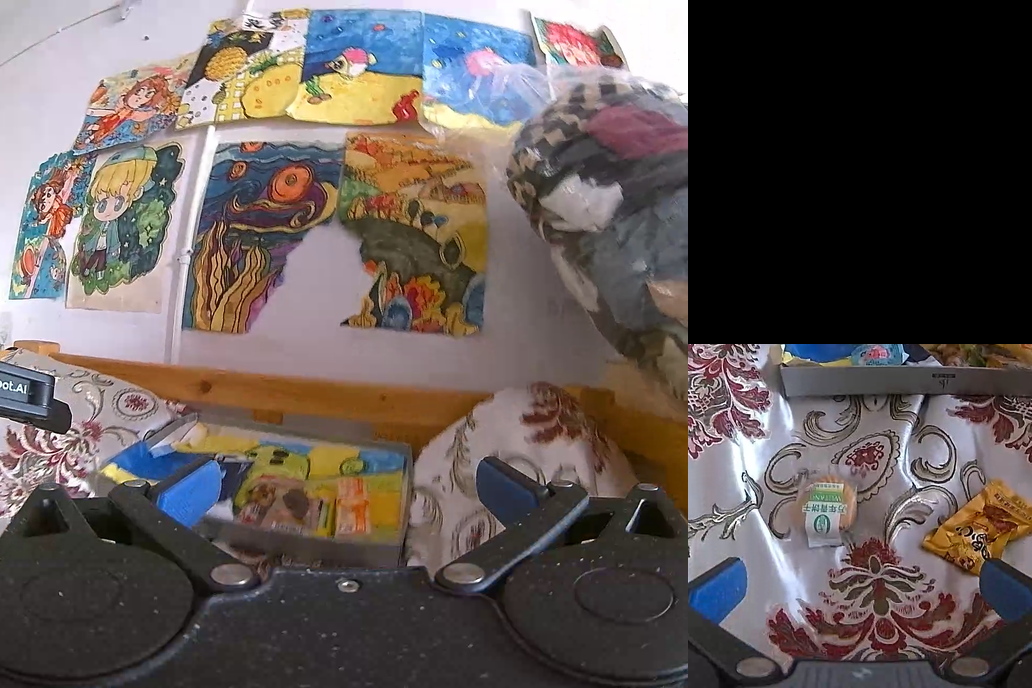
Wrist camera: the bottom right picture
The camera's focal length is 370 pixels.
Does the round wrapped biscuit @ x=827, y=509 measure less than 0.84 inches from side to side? No.
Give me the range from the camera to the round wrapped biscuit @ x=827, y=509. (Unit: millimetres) 272 millimetres.
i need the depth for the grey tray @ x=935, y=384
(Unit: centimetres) 36.3 centimetres.
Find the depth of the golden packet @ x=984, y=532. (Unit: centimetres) 27.7 centimetres.
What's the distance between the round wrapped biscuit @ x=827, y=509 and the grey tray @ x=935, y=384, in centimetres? 18.0 centimetres.
